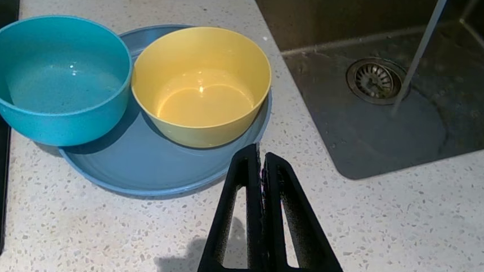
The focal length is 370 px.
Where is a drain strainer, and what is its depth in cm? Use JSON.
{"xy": [375, 75], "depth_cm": 66.0}
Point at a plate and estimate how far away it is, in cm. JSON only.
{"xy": [137, 164], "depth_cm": 32.1}
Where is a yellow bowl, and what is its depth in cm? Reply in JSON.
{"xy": [202, 68], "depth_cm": 36.2}
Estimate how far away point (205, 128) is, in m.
0.290
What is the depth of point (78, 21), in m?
0.318
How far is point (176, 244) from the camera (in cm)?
28.7
